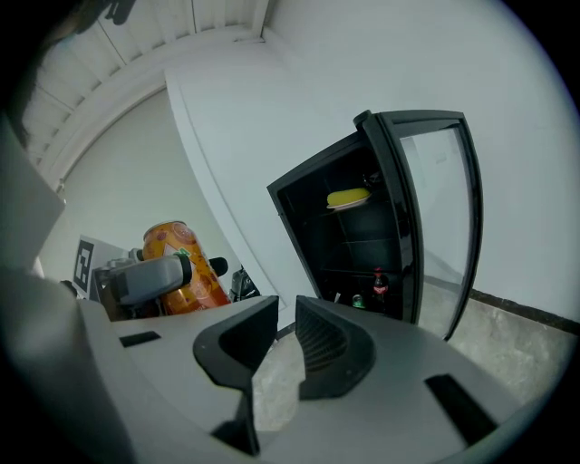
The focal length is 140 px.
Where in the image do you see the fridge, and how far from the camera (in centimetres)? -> (352, 245), 67.7 centimetres
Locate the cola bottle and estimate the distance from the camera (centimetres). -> (379, 283), 45.1 centimetres
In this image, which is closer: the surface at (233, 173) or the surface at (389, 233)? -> surface at (389, 233)
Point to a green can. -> (356, 303)
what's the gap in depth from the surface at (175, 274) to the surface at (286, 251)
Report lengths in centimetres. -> 84.0
